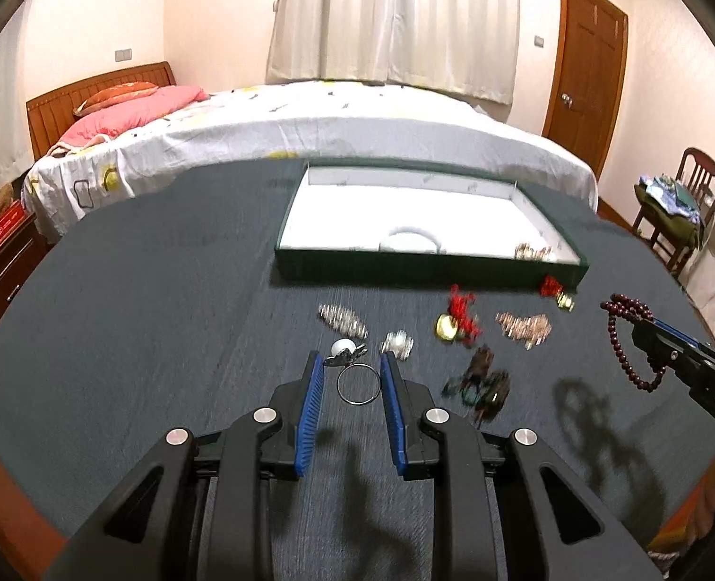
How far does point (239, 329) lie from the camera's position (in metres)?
0.210

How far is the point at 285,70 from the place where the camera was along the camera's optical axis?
1.458 metres

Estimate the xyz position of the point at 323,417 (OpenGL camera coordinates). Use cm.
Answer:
(-2.1, -7.8, -16.5)

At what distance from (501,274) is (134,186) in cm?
86.4

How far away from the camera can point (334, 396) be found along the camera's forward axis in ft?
0.579

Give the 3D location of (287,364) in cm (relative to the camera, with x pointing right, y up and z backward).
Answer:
(-4.8, -5.1, -19.2)

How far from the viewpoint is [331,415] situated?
0.546ft

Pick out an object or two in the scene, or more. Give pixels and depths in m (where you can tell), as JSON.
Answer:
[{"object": "pink-gold chain", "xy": [525, 325]}, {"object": "green jewelry box", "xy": [428, 266], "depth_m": 0.243}, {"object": "pearl key ring", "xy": [356, 383]}, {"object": "red-knot charm", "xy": [556, 291], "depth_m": 0.251}, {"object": "dark cord pendant", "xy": [486, 385]}, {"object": "pearl flower brooch", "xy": [398, 344]}]

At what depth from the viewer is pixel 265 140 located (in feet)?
1.854

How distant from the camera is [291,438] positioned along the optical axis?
0.072 metres

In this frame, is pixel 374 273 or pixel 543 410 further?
pixel 374 273

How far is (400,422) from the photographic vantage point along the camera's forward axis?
0.255ft

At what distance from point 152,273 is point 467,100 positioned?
6.877 feet

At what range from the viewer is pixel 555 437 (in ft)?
0.492

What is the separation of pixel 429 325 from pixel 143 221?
0.401 metres

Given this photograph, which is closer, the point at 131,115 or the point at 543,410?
the point at 543,410

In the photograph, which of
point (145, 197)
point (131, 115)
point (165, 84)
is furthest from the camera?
point (165, 84)

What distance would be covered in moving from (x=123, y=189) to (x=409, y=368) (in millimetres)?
864
